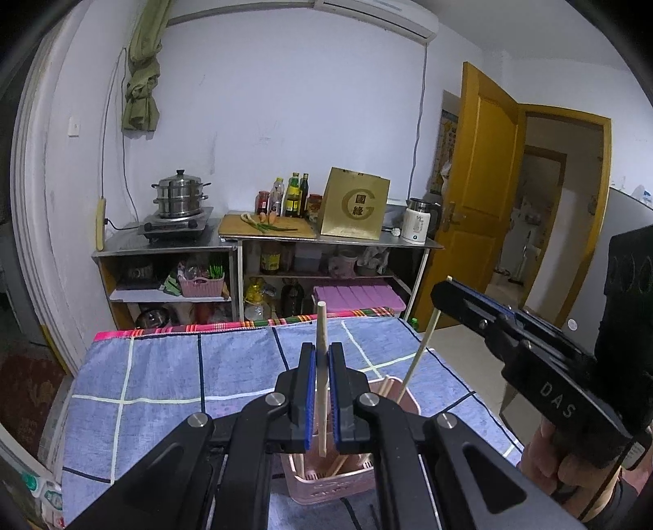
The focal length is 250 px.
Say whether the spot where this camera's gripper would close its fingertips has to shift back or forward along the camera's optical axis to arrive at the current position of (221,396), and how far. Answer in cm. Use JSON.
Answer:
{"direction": "forward", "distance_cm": 23.4}

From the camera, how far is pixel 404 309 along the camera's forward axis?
146.8 cm

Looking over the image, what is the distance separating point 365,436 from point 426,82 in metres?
1.994

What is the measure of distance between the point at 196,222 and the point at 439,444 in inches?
44.78

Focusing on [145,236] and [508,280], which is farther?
[508,280]

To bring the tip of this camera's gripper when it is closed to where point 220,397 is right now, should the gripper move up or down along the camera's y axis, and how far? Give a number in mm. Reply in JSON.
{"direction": "down", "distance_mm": 152}

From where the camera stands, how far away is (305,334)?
1.736ft

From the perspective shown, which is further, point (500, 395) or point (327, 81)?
point (500, 395)

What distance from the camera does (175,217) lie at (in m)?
0.987

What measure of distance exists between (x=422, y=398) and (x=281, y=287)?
1.308 meters

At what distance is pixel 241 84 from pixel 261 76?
12.2cm

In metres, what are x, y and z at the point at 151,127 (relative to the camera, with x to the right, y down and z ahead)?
(-0.966, -0.884, 0.943)

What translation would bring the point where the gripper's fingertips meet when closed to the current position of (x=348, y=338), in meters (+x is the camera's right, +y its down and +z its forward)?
(0.055, 0.084, 0.420)

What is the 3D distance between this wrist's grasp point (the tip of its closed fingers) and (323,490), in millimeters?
221

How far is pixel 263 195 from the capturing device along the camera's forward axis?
1362mm

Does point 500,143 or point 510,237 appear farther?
point 510,237

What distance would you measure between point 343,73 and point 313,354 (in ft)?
5.467

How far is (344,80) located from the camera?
1147 millimetres

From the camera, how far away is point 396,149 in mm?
1446

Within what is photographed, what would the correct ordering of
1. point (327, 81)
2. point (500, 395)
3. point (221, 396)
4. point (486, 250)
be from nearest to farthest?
point (221, 396)
point (327, 81)
point (500, 395)
point (486, 250)

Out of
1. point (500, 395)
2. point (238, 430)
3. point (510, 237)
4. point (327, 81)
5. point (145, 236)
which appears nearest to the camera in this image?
point (238, 430)

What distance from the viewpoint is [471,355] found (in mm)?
1581

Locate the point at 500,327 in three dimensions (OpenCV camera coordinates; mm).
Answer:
(90, 22, 103)

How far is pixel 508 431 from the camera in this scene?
32.8cm

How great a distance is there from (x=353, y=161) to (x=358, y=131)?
0.204 meters

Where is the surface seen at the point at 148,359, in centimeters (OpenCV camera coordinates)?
(-33.8, 14.4, 38.2)

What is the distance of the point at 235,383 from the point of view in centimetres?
39.6
